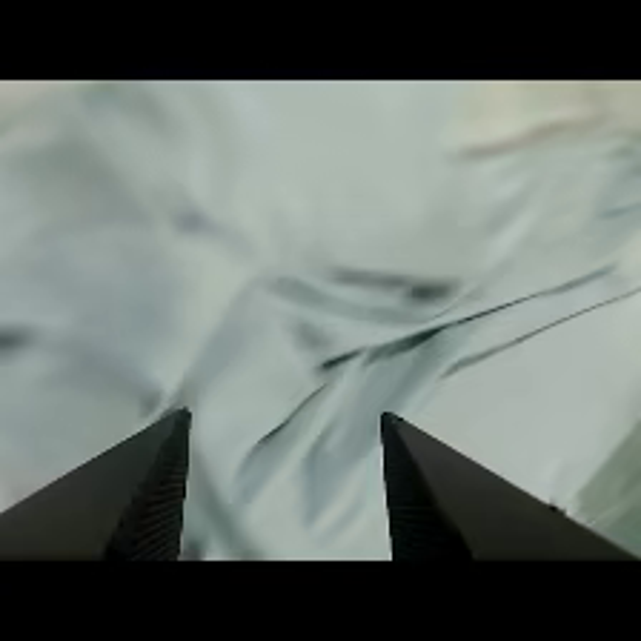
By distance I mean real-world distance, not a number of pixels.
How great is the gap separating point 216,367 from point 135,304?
49mm

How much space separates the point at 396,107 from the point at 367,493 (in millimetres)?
223

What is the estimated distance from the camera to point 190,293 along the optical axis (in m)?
0.31

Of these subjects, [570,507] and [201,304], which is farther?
[570,507]

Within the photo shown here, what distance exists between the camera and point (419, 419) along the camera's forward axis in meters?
0.41

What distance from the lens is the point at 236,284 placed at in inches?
12.86

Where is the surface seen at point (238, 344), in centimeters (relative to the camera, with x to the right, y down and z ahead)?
(-2.8, 0.6, 32.8)

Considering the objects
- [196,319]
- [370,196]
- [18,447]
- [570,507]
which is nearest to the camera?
[18,447]

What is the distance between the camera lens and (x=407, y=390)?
15.79 inches

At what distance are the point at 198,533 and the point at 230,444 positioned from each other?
4.3 centimetres

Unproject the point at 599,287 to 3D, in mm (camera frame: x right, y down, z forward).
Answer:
(235, -35, 536)

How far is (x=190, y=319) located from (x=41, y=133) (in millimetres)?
98

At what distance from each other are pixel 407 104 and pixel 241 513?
0.825 ft

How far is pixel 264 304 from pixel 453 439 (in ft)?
0.55

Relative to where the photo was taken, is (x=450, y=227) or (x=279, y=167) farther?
(x=450, y=227)

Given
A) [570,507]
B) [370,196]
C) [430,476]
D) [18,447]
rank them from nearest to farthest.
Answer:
[430,476] < [18,447] < [370,196] < [570,507]

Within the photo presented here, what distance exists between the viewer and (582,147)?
517mm

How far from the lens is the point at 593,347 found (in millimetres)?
532

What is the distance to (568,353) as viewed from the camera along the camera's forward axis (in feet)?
1.67

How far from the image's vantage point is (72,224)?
10.97 inches

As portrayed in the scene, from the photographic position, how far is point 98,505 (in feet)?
0.27

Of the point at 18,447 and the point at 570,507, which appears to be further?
the point at 570,507

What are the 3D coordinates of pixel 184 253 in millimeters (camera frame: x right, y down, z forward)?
(-51, -35, 310)
